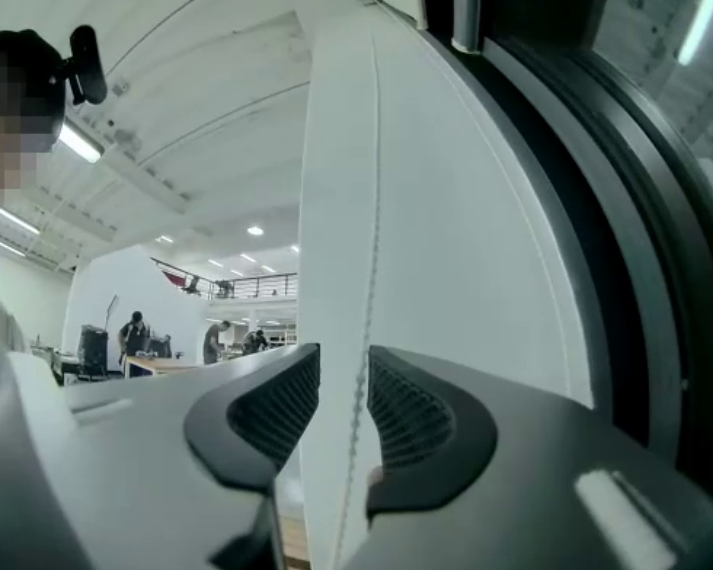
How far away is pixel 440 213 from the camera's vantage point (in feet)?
0.579

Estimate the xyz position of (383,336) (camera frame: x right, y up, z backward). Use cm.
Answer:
(2.0, -3.9, -16.3)

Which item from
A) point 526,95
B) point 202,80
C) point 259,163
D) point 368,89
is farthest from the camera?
point 259,163

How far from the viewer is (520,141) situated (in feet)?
0.509

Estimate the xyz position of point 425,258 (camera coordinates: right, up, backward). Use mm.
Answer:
(56, 21, -171)

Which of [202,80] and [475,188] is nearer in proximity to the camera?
[475,188]

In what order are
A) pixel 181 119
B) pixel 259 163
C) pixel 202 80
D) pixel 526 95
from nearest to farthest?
pixel 526 95
pixel 202 80
pixel 181 119
pixel 259 163

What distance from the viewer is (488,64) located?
0.163 meters

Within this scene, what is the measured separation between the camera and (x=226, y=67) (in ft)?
2.299

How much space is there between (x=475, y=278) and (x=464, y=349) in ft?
0.180

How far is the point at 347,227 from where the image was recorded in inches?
7.51

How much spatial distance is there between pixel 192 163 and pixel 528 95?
6.777 ft

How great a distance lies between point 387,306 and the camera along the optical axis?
16.7 centimetres

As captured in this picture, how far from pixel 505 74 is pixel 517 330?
0.859 ft

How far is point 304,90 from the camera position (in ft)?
3.070

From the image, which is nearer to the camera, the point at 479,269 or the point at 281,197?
the point at 479,269

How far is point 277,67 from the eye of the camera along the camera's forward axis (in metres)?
0.771

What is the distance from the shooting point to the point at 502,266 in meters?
0.159

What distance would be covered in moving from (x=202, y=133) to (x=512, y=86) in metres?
1.761

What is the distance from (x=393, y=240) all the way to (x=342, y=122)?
0.175 meters

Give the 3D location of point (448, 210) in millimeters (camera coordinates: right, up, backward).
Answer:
(81, 63, -175)

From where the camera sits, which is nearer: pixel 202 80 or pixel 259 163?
pixel 202 80

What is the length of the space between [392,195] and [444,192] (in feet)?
0.159
